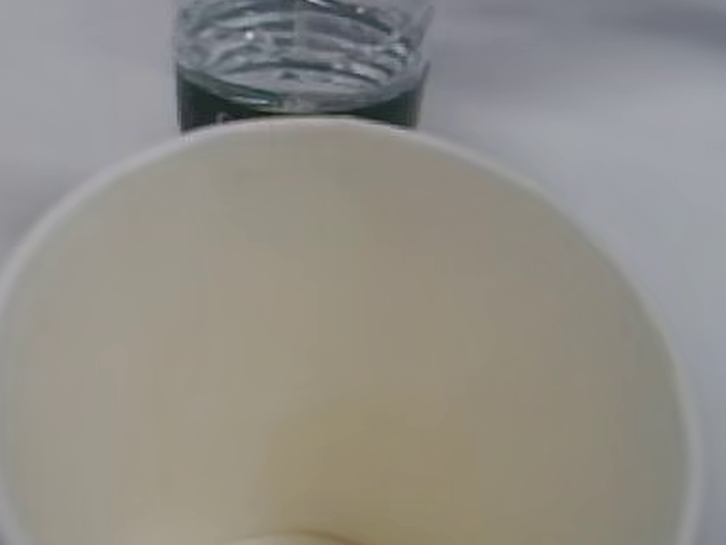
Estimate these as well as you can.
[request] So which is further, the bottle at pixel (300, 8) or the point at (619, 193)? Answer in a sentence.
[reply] Of the bottle at pixel (300, 8) and the point at (619, 193), the camera is farther from the point at (619, 193).
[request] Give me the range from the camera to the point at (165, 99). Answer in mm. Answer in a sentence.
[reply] The range from the camera to the point at (165, 99) is 333 mm.
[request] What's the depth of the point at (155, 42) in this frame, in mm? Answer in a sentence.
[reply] The z-distance from the camera to the point at (155, 42) is 368 mm.
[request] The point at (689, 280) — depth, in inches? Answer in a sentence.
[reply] From the lens, the point at (689, 280) is about 11.3 in away.
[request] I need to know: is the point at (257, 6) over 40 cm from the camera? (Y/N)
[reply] N
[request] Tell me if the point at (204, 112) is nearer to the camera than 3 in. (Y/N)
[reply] N
